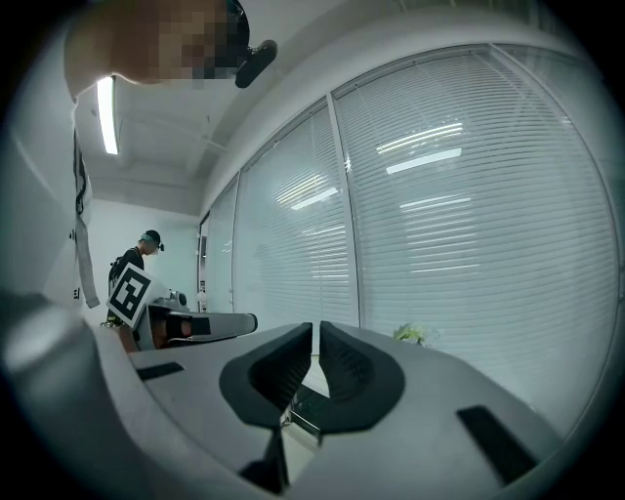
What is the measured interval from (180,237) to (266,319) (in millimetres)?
2667

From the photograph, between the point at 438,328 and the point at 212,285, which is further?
the point at 212,285

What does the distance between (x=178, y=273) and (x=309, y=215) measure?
2.865 m

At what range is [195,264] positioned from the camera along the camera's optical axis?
2.263m

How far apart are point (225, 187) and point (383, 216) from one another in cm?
184.1

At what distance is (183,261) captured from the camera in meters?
2.151

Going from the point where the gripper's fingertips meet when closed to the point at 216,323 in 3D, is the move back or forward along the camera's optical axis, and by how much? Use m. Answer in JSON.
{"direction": "forward", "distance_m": 0.049}

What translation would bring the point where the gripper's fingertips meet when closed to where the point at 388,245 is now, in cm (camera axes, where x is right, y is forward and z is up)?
(25.4, 35.7, 6.9)

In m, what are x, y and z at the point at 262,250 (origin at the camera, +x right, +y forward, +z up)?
(-0.337, 0.911, 0.000)

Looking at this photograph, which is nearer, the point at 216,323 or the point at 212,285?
the point at 216,323

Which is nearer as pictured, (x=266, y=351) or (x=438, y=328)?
(x=266, y=351)

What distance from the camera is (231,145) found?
5.726 ft

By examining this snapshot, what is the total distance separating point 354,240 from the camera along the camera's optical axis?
0.537 metres

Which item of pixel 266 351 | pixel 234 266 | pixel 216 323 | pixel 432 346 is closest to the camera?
pixel 266 351

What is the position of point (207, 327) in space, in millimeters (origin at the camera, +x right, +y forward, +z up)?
(-133, 147, -96)

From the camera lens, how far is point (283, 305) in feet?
2.438

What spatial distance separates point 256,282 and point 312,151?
87.5 cm

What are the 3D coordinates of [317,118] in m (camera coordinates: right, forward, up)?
(0.020, 0.735, 0.825)

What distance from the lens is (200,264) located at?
215.4 centimetres

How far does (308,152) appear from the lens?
0.748 metres

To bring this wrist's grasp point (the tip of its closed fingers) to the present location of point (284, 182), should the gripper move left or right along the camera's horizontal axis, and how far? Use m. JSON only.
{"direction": "left", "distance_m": 0.178}

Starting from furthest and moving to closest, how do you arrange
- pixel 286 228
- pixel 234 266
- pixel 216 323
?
pixel 234 266 > pixel 286 228 > pixel 216 323

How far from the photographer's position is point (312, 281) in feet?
2.106

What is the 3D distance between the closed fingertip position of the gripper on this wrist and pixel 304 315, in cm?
60.4

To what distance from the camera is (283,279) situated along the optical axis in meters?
0.760

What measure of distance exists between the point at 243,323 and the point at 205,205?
9.552 ft

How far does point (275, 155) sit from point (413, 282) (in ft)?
3.767
